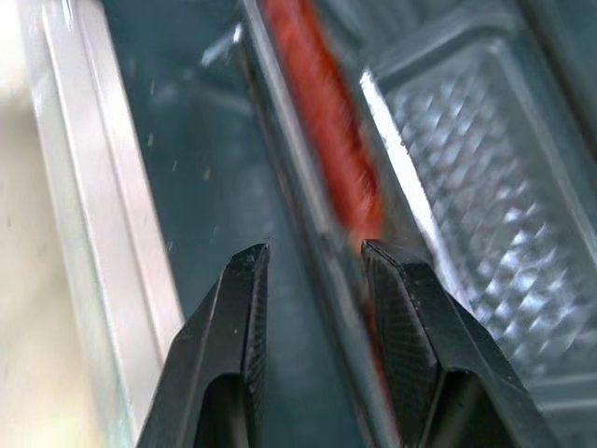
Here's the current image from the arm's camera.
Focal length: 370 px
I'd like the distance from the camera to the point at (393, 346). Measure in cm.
7.6 centimeters.

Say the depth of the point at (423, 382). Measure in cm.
6.1 centimeters.

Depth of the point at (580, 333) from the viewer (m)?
0.181 meters.

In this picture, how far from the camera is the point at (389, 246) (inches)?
3.5 inches.

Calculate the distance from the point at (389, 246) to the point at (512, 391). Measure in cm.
4.1 centimeters.

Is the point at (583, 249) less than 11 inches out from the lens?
Yep.

